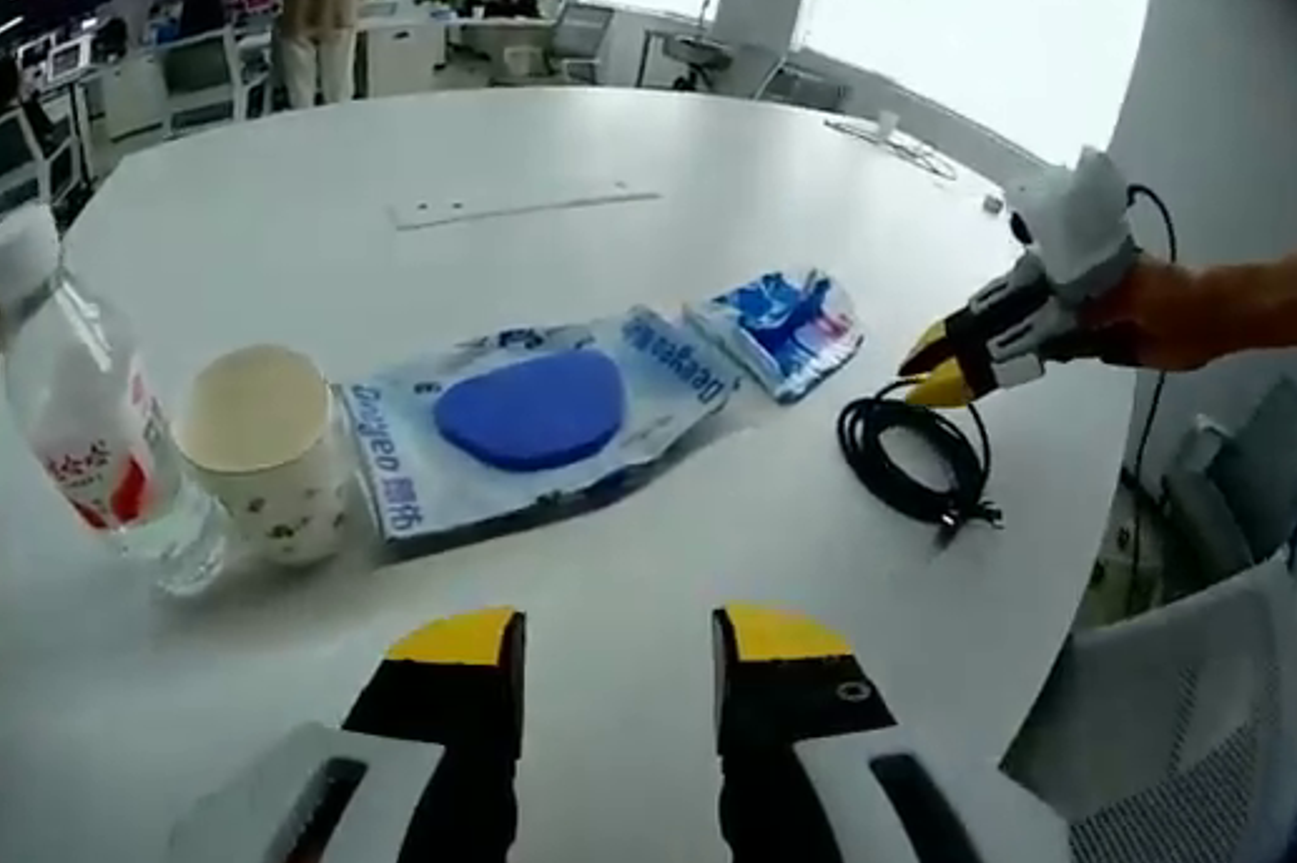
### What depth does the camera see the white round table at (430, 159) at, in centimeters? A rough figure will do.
That's 57 centimeters.

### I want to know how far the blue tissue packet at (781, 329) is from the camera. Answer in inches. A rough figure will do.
Depth: 14 inches.

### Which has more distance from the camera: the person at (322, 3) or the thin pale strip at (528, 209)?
The person is the farther one.

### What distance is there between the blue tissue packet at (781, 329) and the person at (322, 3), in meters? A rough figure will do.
2.48 meters

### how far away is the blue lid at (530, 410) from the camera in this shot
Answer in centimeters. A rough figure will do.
It's 28 centimeters away.

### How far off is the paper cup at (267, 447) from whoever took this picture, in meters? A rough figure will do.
The camera is 0.16 meters from the paper cup at (267, 447).

